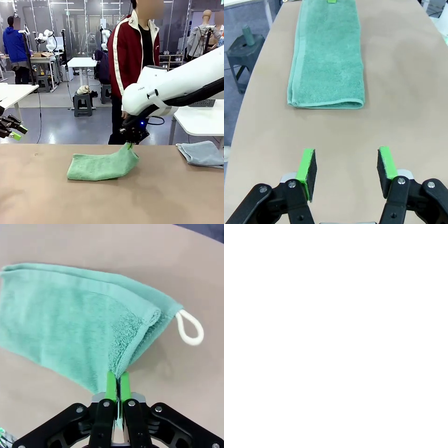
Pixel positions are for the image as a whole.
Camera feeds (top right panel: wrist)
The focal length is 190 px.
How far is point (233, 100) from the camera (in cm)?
147.1
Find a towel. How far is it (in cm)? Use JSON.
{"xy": [327, 51], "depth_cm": 49.3}
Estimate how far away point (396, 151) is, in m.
0.357
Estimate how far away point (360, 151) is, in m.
0.355
